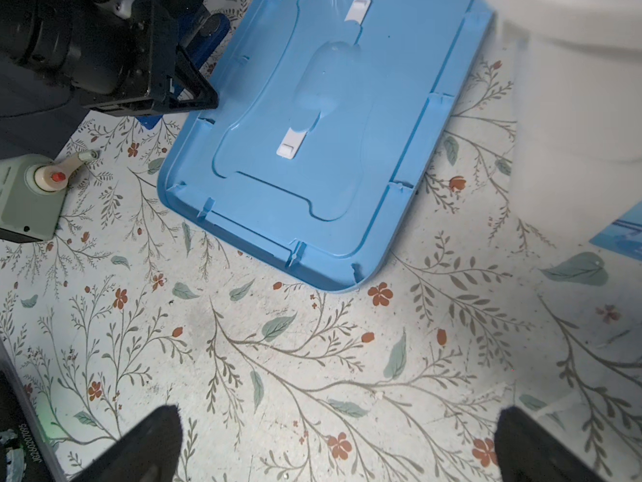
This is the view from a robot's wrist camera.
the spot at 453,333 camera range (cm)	20.5
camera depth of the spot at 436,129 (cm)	24.6
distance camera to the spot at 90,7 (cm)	23.4
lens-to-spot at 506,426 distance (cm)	9.0
